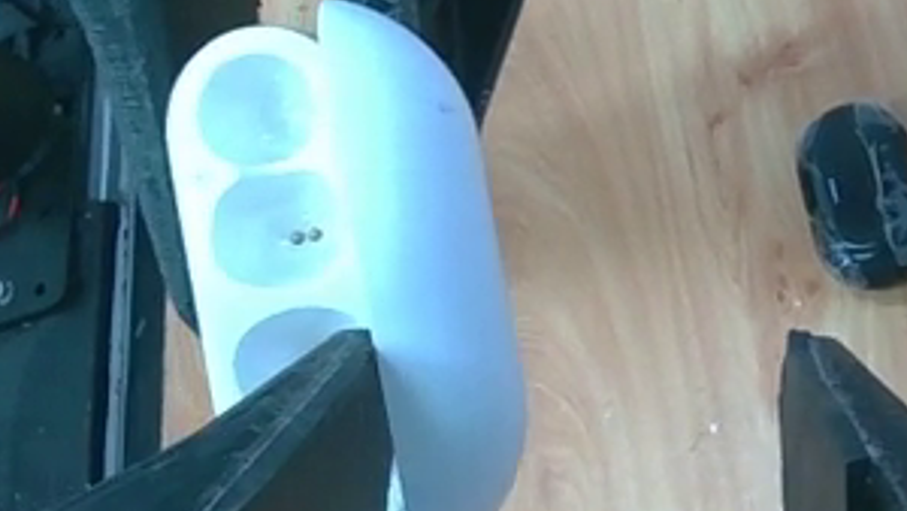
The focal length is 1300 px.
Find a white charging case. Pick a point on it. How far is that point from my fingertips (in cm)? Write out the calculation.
Where the fingertips would meet: at (572, 367), depth ≈ 14.9 cm
White charging case: at (321, 125), depth ≈ 15.4 cm
Ahead = object depth - fingertip depth = 15.4 - 14.9 = 0.5 cm
Right of the fingertips ≈ -3.0 cm
Down from the fingertips ≈ -2.8 cm
Total distance = √(ahead² + right² + down²) = √(0.5² + (-3.0)² + (-2.8)²) = 4.1 cm
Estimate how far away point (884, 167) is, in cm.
42.8
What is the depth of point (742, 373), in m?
0.447
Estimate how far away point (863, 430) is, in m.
0.106
